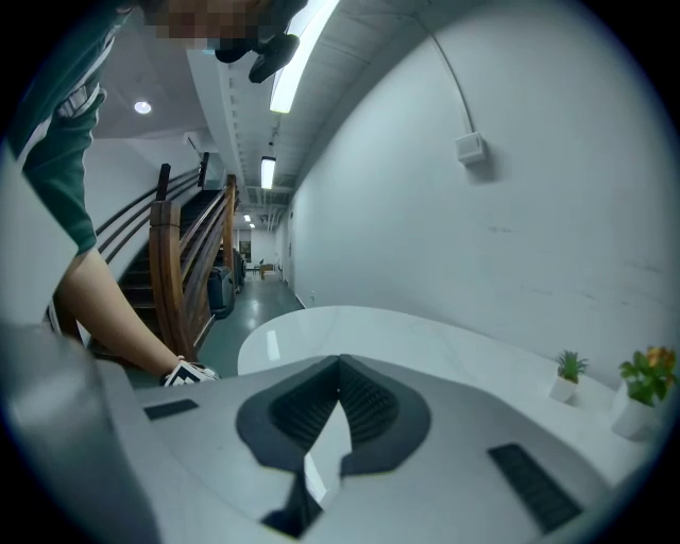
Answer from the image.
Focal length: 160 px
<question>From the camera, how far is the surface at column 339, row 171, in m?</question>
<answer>1.232 meters</answer>
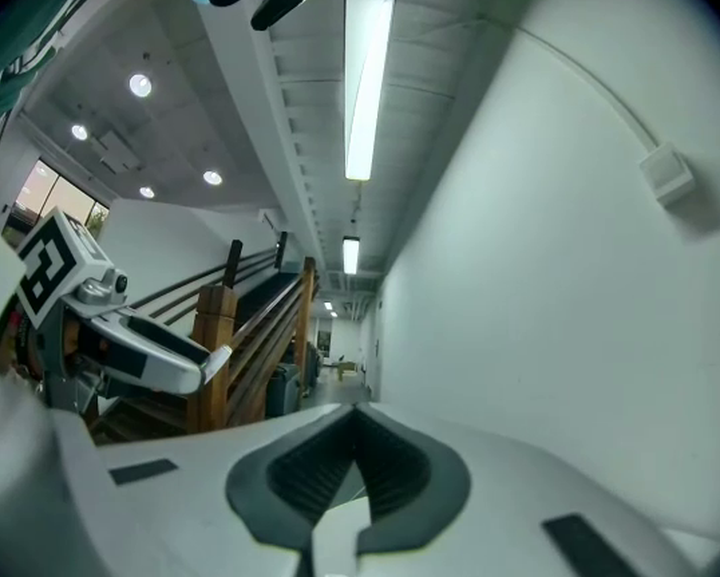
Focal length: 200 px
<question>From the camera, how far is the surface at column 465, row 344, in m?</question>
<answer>0.868 meters</answer>
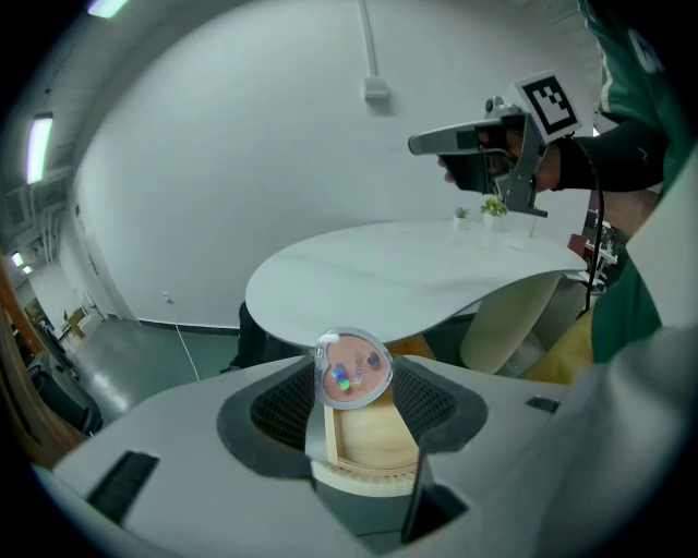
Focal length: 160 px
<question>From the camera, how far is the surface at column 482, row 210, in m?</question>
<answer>0.576 meters</answer>
